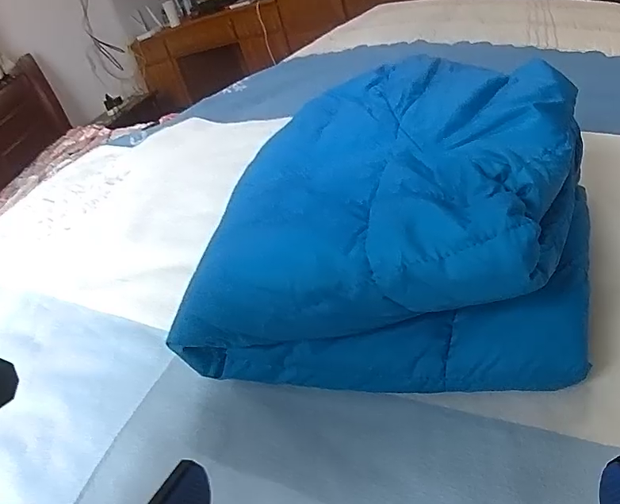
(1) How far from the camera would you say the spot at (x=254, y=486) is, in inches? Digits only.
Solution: 9.8
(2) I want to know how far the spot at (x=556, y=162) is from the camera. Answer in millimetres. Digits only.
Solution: 241
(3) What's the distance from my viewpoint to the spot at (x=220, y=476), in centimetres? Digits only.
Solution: 26.0
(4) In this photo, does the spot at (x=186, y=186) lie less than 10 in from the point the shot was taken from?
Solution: no
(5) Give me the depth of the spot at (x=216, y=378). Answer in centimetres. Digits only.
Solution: 30.8
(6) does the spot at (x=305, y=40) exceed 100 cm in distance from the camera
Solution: yes
